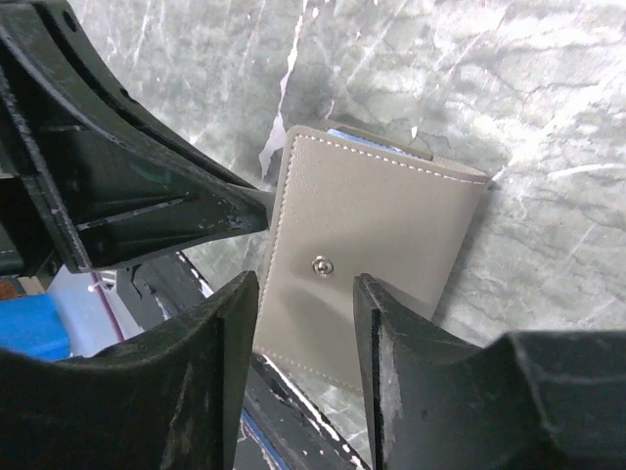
[request] what's the real distance pixel (366, 36) to pixel (345, 277)
Report lengths in inches. Answer in JSON.
[reply] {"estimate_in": 4.1}
[request] Need depth of pixel (609, 344) from the camera. Report lengths in inches. Answer in JSON.
[reply] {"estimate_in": 1.3}
[request] Pixel (558, 302) to pixel (217, 109), how far? Report lengths in inches. Answer in JSON.
[reply] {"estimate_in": 8.7}
[request] What is the true 3D distance from pixel (609, 344) to pixel (311, 302)? Report lengths in inches. Answer in JSON.
[reply] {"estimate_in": 5.3}
[request] What depth would a depth sensor at the camera report for pixel (366, 36)? Report lengths in inches. Answer in JSON.
[reply] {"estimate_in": 6.6}
[request] Estimate the distance between the camera and pixel (118, 309). Report lengths in inches. Answer in JSON.
[reply] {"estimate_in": 17.1}
[request] Determine whether pixel (311, 302) or pixel (558, 302) is closer to the camera. Answer in JSON.
[reply] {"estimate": "pixel (558, 302)"}
[request] How far does the camera sit from pixel (345, 277)? Report lengths in inches. Answer in JSON.
[reply] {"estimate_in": 6.0}
